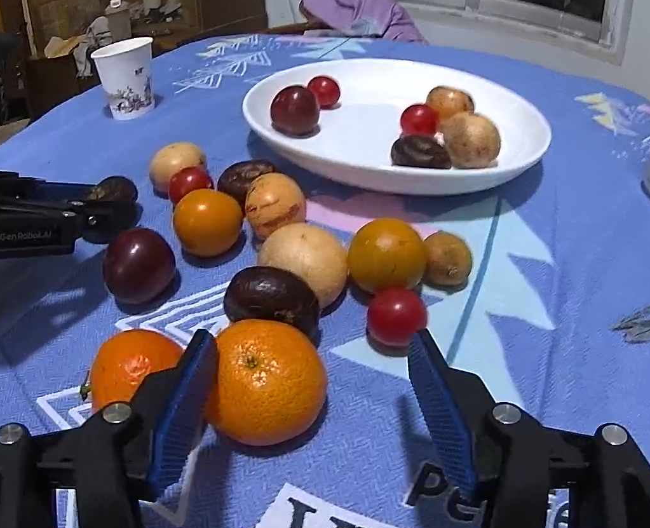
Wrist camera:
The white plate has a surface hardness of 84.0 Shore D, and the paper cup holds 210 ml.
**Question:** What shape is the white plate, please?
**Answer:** Round

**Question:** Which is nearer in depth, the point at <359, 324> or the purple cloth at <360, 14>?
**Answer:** The point at <359, 324>.

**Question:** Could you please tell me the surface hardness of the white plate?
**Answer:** The surface hardness of the white plate is 84.0 Shore D.

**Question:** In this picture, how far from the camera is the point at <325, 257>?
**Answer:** About 177 millimeters.

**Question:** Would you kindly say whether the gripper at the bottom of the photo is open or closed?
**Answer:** It is open.

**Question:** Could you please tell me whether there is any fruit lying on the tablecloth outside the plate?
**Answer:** Yes, there is fruit lying on the tablecloth outside the plate.

